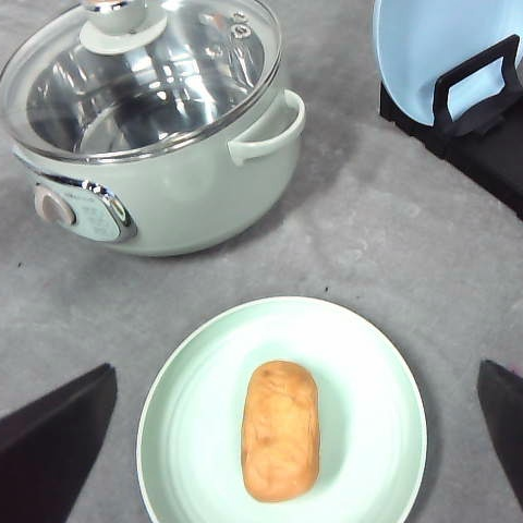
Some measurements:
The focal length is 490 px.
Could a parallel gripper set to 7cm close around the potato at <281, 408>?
Yes.
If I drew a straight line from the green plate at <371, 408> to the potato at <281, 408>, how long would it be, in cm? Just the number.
7.7
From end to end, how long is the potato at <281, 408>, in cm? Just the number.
8.8
